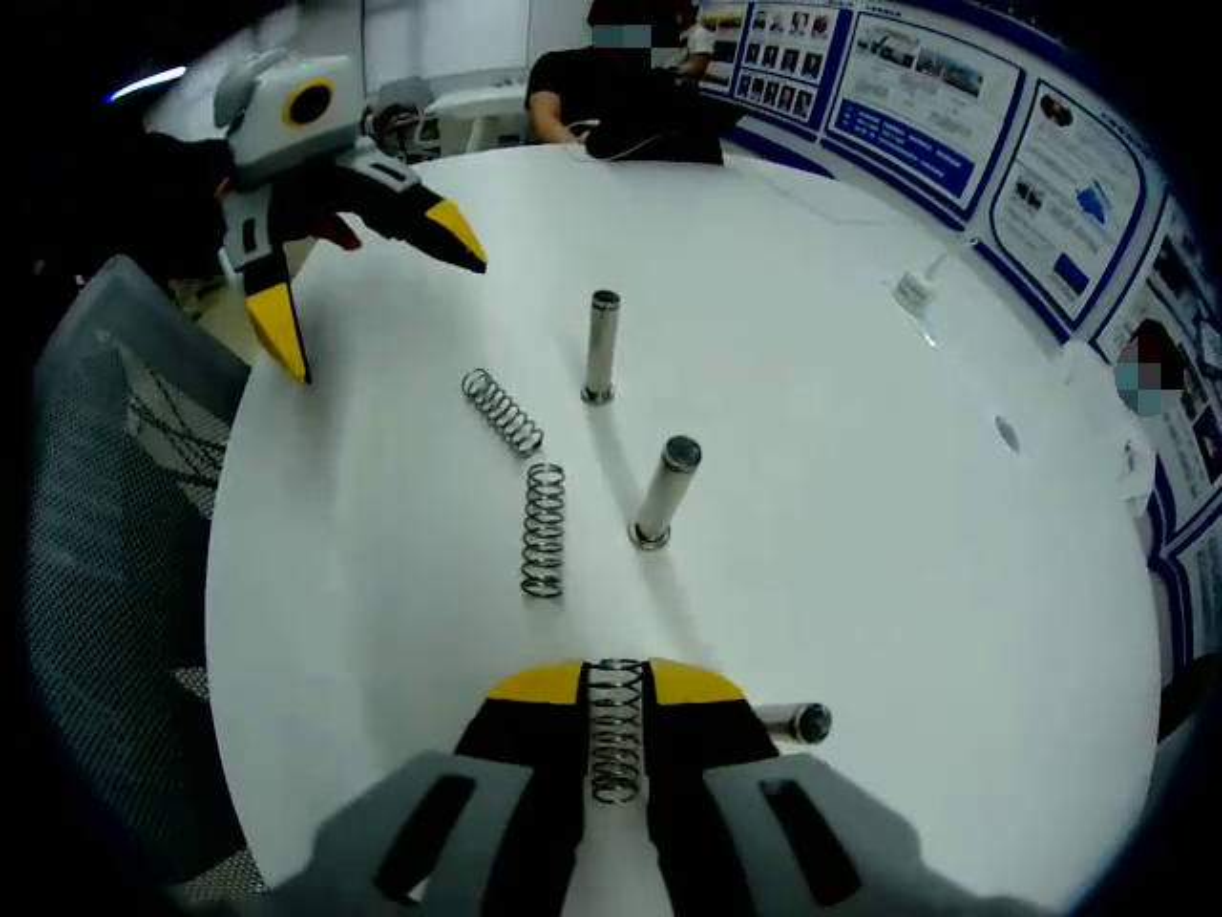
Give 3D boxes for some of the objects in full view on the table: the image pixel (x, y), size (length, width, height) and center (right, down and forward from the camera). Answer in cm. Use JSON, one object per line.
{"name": "metal cylindrical pin", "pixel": [680, 457], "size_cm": [1.2, 1.2, 5.8], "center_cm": [1.7, 1.5, 13.5]}
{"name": "metal cylindrical pin", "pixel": [598, 388], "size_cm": [1.4, 0.9, 5.7], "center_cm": [-0.4, -4.5, 17.4]}

